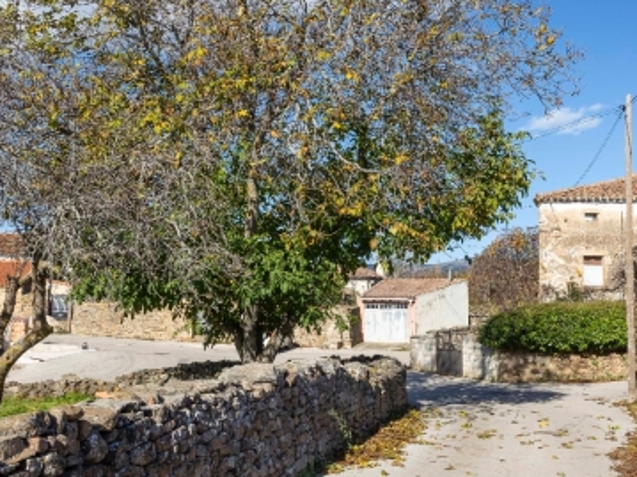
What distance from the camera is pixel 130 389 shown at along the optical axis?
734cm

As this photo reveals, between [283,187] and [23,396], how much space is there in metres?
7.07

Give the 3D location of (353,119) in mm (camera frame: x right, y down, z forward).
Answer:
(551, -1824, 12990)

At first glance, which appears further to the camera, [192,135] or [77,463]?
[192,135]

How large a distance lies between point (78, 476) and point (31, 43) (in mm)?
8376

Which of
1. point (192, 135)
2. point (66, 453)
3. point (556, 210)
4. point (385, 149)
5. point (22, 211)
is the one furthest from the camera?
point (556, 210)

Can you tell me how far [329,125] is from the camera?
12655 mm

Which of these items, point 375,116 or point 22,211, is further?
point 375,116

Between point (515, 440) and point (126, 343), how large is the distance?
28.3m

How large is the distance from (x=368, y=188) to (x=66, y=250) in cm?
528

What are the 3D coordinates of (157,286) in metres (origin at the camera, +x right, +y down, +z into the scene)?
(-2.33, 0.69, 12.48)

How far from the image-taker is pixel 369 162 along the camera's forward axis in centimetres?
1340

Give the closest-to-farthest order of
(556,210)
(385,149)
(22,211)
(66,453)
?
(66,453)
(22,211)
(385,149)
(556,210)

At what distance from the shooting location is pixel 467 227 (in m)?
13.8

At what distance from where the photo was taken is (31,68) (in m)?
10.8

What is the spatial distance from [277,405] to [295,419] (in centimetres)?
72

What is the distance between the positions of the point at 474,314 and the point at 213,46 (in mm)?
21019

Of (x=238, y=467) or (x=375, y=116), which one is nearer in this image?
(x=238, y=467)

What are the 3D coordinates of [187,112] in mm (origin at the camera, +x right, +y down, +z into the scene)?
(-1835, -1773, 12063)

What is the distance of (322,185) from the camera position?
13.0 m

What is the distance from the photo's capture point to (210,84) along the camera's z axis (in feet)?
38.8

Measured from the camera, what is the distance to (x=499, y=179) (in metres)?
14.0

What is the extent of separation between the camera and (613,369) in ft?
77.1
